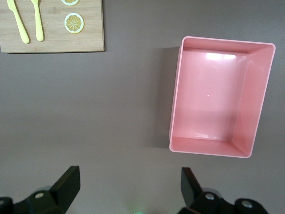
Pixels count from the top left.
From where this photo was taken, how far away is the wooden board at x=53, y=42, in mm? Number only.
539
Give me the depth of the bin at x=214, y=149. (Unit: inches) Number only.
21
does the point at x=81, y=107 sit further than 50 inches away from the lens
No.
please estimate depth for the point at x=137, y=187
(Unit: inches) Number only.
25
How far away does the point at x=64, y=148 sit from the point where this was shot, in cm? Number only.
62
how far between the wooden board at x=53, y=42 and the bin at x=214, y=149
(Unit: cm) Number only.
60
